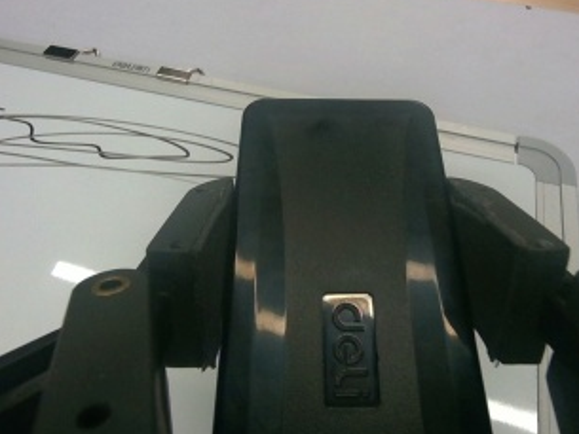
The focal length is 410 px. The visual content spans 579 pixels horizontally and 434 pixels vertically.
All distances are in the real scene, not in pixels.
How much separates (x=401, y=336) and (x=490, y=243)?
0.080ft

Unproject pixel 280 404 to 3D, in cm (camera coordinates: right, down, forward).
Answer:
(-0.1, 3.2, 7.0)

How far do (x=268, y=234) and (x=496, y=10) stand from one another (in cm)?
27.4

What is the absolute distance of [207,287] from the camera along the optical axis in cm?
7.6

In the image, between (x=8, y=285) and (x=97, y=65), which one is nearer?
(x=8, y=285)

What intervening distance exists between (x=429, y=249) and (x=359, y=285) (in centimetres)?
1.7

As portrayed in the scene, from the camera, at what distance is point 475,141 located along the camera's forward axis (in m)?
0.19

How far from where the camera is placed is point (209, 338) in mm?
78

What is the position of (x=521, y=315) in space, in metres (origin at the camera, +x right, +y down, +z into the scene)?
(0.041, 0.018, 0.072)

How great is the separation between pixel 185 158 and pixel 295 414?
152 millimetres

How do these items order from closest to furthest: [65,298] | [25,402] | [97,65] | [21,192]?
[25,402], [65,298], [21,192], [97,65]

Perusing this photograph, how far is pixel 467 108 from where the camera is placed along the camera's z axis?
0.22 m

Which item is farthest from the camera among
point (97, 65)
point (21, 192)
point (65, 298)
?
point (97, 65)

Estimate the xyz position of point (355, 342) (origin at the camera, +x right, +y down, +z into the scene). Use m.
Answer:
(0.012, 0.023, 0.075)

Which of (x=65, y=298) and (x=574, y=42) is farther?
(x=574, y=42)

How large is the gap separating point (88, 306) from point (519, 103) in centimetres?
23.6

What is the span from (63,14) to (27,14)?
0.02 m

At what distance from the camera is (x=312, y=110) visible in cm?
10.2

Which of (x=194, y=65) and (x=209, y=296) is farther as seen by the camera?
(x=194, y=65)

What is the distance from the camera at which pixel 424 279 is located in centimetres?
8.1

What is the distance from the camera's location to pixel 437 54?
0.25 meters

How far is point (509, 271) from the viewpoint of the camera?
0.07 m

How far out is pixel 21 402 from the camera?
0.06 metres
